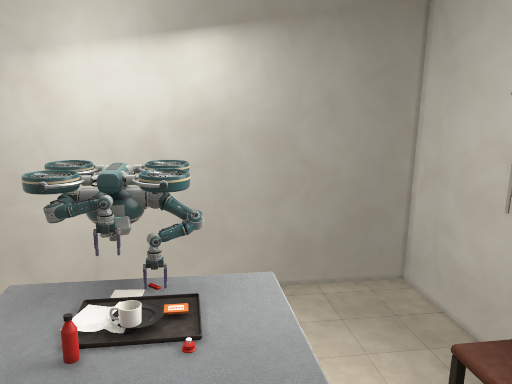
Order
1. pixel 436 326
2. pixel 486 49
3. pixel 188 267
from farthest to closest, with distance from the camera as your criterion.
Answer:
pixel 188 267, pixel 436 326, pixel 486 49

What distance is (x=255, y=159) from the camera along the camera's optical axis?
3.52m

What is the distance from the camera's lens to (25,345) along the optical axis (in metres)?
1.55

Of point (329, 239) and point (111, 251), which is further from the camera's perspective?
point (329, 239)

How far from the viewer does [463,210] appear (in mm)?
3110

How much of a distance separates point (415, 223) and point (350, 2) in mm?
1943

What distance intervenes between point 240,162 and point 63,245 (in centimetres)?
157.4

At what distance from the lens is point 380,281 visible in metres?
3.93

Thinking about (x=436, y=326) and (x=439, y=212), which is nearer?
(x=436, y=326)

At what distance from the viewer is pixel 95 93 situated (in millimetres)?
3213

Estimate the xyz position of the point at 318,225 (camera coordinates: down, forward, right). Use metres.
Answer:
(0.295, 3.741, 0.550)

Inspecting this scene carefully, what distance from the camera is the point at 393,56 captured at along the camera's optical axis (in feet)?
11.57

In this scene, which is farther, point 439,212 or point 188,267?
point 188,267

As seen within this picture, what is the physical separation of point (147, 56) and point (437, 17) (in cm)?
230.0

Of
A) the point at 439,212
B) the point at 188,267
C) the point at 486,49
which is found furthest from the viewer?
the point at 188,267

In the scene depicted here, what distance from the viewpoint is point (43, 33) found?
3.07m

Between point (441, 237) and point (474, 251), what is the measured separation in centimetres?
39.6

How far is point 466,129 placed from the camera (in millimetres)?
3059

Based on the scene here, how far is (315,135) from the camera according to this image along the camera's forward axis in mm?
3562

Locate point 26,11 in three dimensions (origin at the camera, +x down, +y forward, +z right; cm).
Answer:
(-128.4, 302.3, -163.3)

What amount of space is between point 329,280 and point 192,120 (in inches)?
73.86

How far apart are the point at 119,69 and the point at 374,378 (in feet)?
9.07

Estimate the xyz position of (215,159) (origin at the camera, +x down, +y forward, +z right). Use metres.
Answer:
(-0.265, 3.468, -0.331)
